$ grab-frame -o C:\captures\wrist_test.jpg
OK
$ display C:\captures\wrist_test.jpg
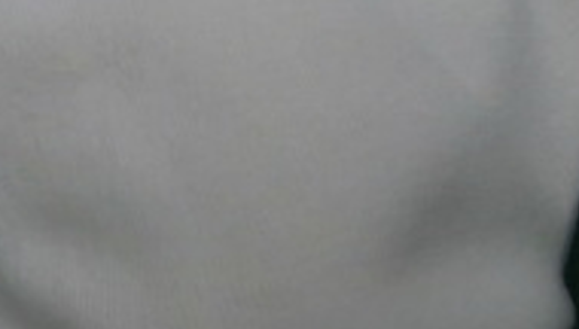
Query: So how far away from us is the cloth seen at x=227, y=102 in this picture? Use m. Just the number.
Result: 0.090
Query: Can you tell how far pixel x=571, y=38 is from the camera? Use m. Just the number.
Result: 0.107
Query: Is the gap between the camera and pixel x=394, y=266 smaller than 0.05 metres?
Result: no
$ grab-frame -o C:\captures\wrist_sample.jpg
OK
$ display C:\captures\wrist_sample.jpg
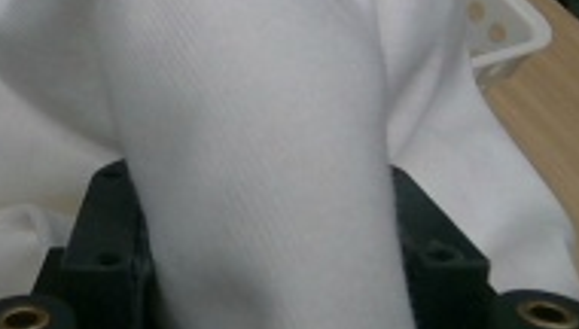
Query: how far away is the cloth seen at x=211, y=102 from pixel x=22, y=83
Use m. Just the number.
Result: 0.037
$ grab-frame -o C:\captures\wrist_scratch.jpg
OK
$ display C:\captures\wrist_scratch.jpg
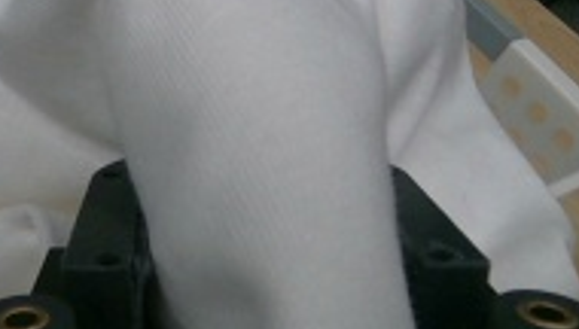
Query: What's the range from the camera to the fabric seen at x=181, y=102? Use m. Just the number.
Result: 0.071
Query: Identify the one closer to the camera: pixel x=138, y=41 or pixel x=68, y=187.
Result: pixel x=138, y=41
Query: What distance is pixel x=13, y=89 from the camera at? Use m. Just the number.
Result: 0.093
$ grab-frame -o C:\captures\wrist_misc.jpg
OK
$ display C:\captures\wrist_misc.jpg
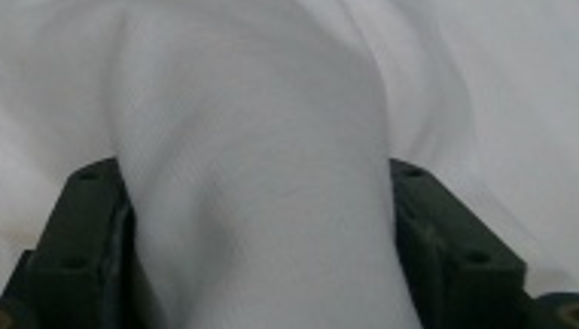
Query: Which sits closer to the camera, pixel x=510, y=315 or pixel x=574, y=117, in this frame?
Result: pixel x=510, y=315
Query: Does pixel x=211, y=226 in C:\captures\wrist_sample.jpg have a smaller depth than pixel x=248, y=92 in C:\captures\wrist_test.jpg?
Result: yes
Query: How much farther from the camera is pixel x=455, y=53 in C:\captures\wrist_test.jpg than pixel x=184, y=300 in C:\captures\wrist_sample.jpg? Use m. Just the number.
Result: 0.023
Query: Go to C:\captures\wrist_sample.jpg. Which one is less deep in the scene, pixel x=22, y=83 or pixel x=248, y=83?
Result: pixel x=248, y=83
